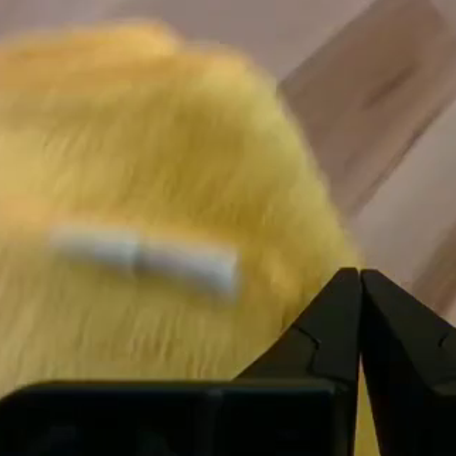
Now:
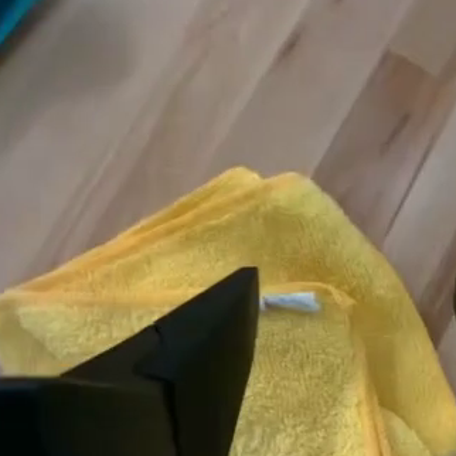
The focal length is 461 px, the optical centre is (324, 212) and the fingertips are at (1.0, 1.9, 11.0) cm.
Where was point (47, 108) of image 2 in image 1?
out of view
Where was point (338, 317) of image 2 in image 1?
[264, 314]
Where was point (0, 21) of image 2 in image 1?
out of view
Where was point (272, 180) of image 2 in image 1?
[203, 55]
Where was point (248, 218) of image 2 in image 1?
[149, 108]
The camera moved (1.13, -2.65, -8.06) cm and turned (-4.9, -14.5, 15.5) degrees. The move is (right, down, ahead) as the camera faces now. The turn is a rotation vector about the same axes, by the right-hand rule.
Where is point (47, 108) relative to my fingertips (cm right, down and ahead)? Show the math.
Same point in image 1: out of view, so can't triangulate
Estimated depth ≈ 20.5 cm
Right of the camera ≈ -12.5 cm
Down from the camera ≈ -4.7 cm
From the fingertips = (right, down, depth) - fingertips = (-12.5, -4.7, 20.5) - (1.0, 1.9, 11.0) = (-13.5, -6.6, 9.5) cm
Would closing now pinch that exact spot? no
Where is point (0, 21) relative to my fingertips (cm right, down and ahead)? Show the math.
Same point in image 1: out of view, so can't triangulate
Estimated depth ≈ 19.6 cm
Right of the camera ≈ -14.0 cm
Down from the camera ≈ -8.2 cm
From the fingertips = (right, down, depth) - fingertips = (-14.0, -8.2, 19.6) - (1.0, 1.9, 11.0) = (-15.0, -10.1, 8.6) cm
Would closing now pinch that exact spot? no
